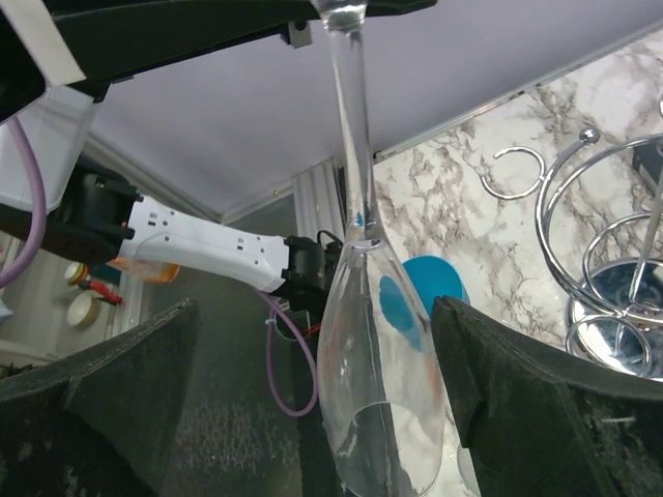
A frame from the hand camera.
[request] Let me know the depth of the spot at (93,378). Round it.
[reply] Its depth is about 8 cm.
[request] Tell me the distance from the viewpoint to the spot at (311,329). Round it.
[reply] 64 cm, roughly.
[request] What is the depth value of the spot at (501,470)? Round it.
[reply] Maybe 9 cm.
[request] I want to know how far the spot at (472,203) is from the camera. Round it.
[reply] The depth is 61 cm.
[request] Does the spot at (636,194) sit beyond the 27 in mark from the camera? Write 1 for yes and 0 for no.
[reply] 0
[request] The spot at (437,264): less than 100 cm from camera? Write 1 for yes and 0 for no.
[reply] 1
